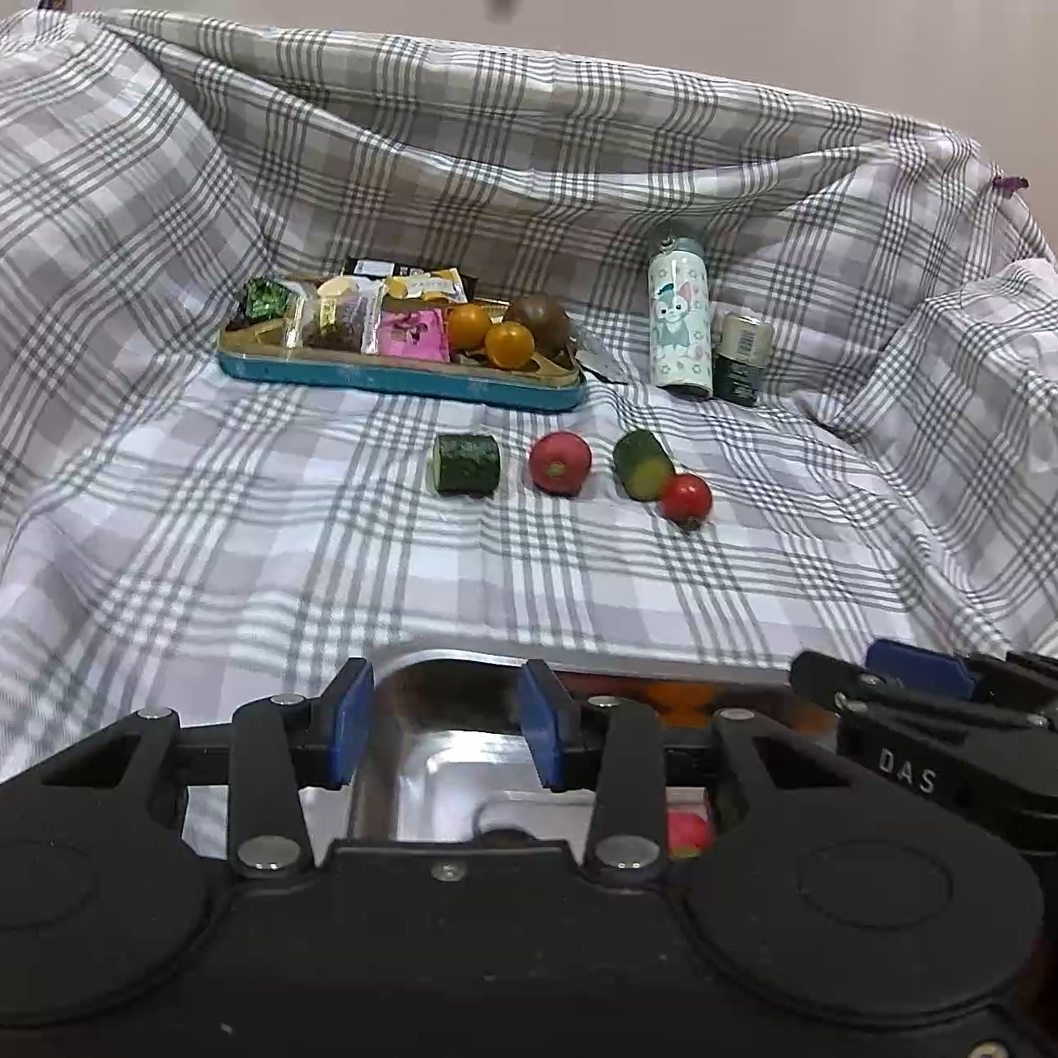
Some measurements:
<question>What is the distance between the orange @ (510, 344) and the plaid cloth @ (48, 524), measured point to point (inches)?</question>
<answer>It comes to 13.5 inches.</answer>
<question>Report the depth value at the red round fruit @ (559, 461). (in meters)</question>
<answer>About 0.369 meters from the camera.</answer>
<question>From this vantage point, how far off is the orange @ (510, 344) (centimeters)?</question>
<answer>It's 44.7 centimeters away.</answer>
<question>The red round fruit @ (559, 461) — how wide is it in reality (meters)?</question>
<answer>0.039 meters wide.</answer>
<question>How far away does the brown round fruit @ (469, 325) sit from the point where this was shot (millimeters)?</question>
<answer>I'd estimate 459 millimeters.</answer>
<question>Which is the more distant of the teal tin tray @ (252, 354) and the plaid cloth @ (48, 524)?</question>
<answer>Looks like the teal tin tray.</answer>
